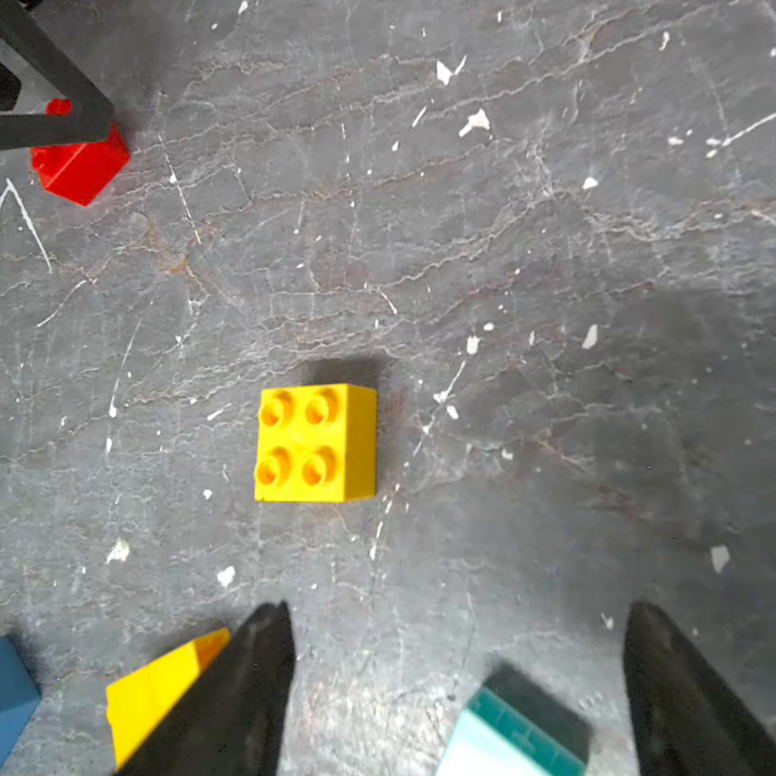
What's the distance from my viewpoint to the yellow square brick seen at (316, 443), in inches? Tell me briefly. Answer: Approximately 6.6 in.
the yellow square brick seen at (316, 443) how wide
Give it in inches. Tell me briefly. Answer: 1.4 in
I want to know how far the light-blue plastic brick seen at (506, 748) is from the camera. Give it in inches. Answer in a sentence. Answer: The depth is 5.4 in.
